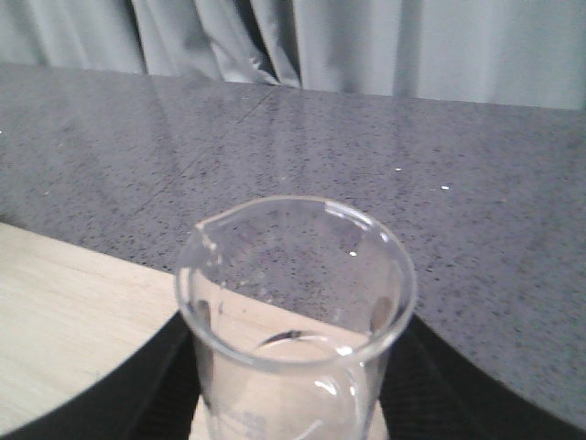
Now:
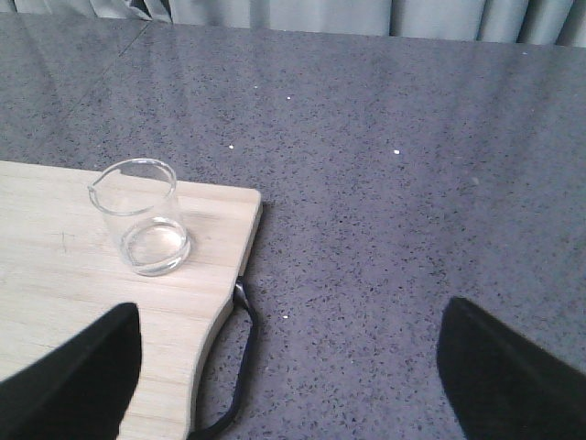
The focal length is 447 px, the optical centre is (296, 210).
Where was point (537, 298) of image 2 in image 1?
out of view
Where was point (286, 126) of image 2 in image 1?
[442, 230]
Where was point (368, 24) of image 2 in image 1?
[557, 95]
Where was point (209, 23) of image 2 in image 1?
[343, 89]
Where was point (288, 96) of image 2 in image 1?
[445, 185]
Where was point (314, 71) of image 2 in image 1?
[481, 152]
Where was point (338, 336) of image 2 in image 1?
out of view
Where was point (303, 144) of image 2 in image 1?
[471, 263]
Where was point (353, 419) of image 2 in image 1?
out of view
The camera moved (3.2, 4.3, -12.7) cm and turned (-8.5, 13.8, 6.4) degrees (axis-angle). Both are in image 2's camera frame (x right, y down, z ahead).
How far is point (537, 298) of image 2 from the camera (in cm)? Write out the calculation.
Same point in image 1: out of view, so can't triangulate
Depth by eye ≈ 30.0 cm
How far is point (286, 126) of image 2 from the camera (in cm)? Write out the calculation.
Same point in image 1: (442, 230)
Lens distortion: small
Corrected for the turn = (442, 230) rotated by (8.5, -13.8, -6.4) degrees = (328, 154)
Shift in x = 328 - 286 = 42 px
Pixels from centre = 328 - 296 = 32 px
Depth = (focal length · move right - pixels from centre · move ahead) / shift = (447 · 3.2 - 32 · (-12.7)) / 42 = (1430.4 - (-406.4)) / 42 = 1836.8 / 42 = 43.7 cm
